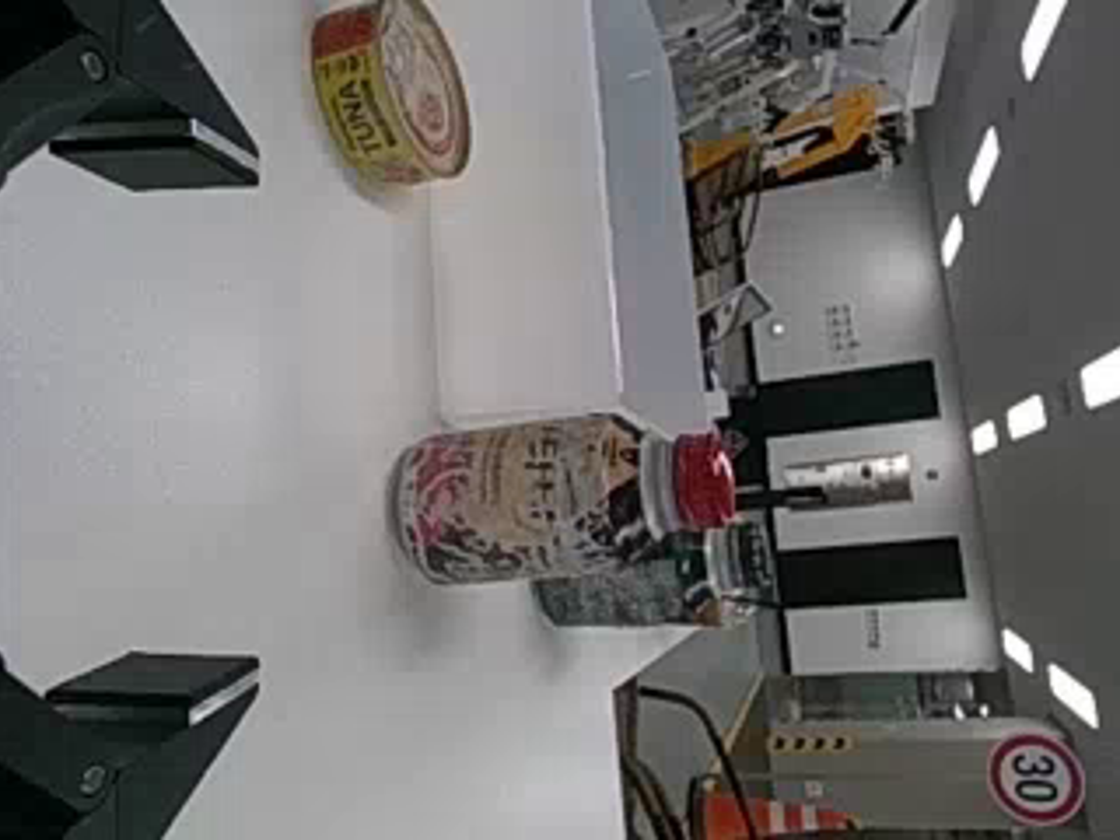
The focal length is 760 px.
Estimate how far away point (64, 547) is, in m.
0.194
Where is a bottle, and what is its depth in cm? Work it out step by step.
Pixel: (537, 498)
Opposite edges: (399, 520), (729, 476)
Apparent size = sqrt((729 - 399)**2 + (520 - 476)**2) = 333 px
Actual size ~ 14.1 cm
Distance = focal length * actual size / apparent size = 760 * 14.1 / 333 = 32.2 cm
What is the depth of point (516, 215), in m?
0.384
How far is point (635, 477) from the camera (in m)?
0.303
